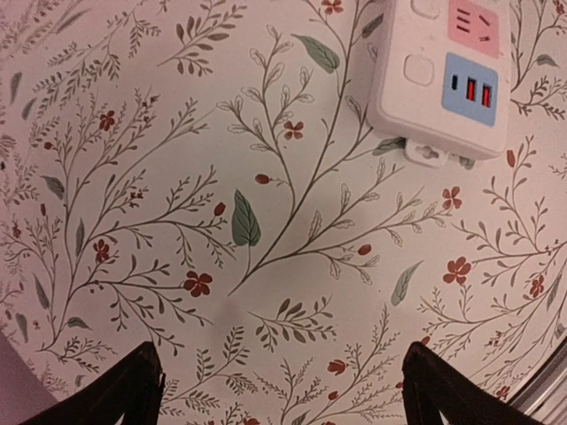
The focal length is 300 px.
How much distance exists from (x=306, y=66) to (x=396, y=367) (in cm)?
20.0

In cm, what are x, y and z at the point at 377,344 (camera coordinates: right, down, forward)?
(6.2, 8.7, 17.3)

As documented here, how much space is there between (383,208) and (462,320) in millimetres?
97

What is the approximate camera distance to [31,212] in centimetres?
19.0

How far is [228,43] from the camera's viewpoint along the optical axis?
0.550ft

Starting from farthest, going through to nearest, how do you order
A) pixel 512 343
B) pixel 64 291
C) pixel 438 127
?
1. pixel 64 291
2. pixel 512 343
3. pixel 438 127

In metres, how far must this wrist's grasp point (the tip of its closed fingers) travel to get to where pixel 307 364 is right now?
0.100

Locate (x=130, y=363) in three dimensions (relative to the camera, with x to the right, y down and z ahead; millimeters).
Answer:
(-46, 47, 76)

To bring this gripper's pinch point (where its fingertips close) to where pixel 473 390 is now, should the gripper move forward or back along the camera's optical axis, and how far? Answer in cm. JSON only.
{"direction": "back", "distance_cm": 3.4}

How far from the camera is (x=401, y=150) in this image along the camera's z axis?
0.537 ft

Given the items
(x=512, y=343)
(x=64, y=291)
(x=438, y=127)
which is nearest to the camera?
(x=438, y=127)

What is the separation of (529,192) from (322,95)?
0.504ft

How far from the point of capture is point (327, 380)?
0.582 ft

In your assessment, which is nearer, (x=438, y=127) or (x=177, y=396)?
(x=438, y=127)

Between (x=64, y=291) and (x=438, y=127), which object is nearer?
(x=438, y=127)

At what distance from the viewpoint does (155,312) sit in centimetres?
18.5

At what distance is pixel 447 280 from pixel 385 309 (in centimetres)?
4.4

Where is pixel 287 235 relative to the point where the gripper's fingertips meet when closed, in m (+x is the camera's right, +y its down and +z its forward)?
(0.003, -0.037, 0.080)

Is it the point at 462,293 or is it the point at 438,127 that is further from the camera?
the point at 462,293

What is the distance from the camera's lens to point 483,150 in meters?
0.131

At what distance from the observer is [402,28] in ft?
0.423

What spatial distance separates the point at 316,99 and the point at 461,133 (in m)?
0.082

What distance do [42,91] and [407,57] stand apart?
0.873 ft

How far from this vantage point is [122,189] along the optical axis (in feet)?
0.592

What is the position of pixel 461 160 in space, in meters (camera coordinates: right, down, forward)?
(0.109, -0.029, 0.160)

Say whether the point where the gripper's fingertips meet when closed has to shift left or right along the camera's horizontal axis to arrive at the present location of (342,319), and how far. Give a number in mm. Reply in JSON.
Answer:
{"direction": "right", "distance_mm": 37}

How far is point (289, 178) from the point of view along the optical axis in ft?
0.559
